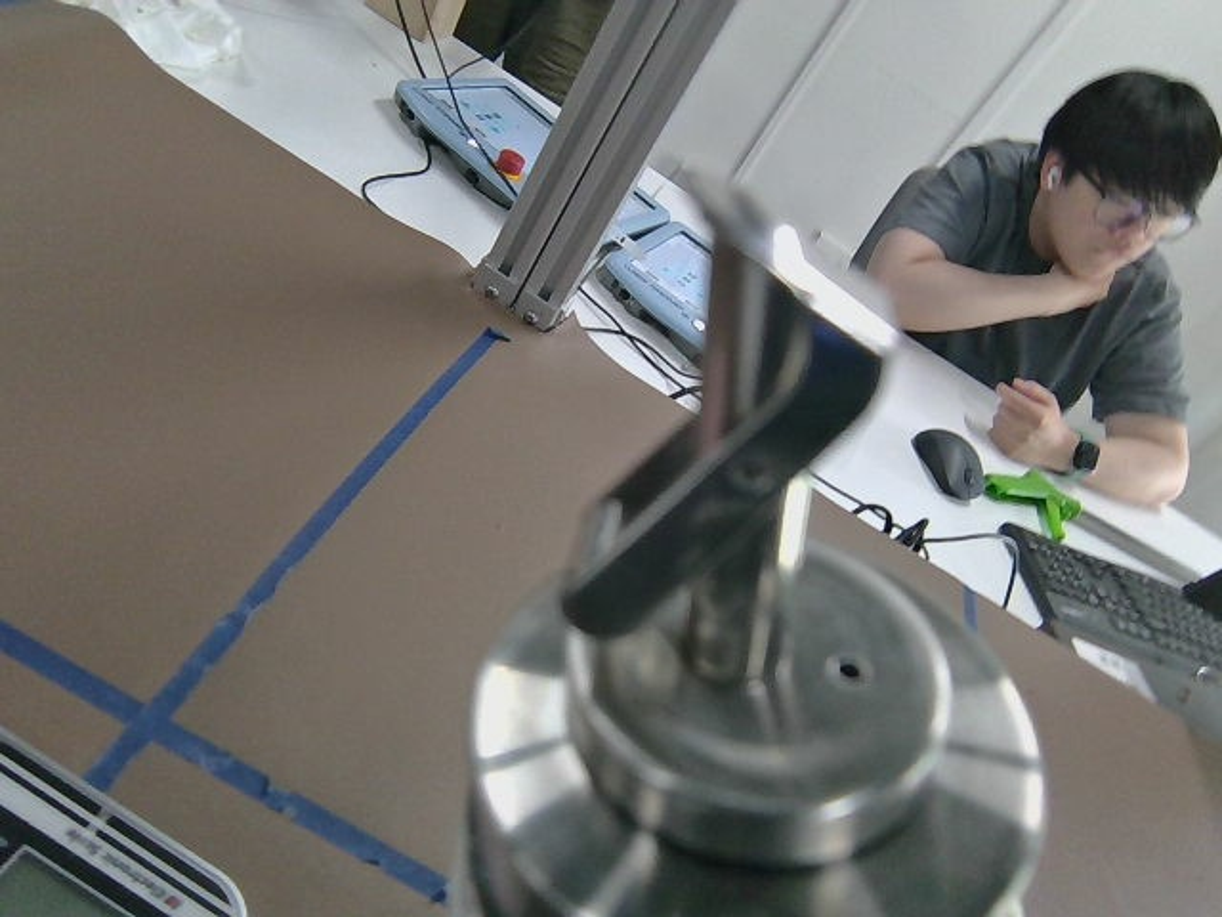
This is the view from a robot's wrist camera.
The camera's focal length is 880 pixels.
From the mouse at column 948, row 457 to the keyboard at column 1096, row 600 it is 21.6 centimeters.
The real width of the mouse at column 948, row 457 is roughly 9.0 centimeters.
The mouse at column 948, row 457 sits 101.6 centimeters from the camera.
